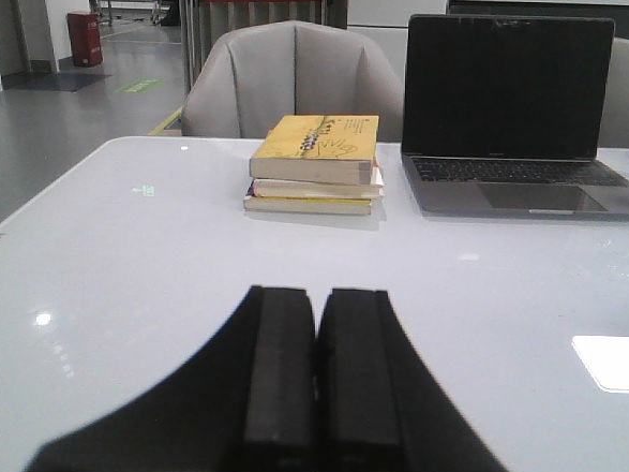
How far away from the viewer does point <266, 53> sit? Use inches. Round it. 44 in.
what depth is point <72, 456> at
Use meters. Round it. 0.06 m.
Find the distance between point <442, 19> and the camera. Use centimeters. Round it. 75 cm.
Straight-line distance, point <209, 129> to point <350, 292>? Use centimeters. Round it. 99 cm.
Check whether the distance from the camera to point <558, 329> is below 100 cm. Yes.
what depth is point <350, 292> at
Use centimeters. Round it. 11 cm.
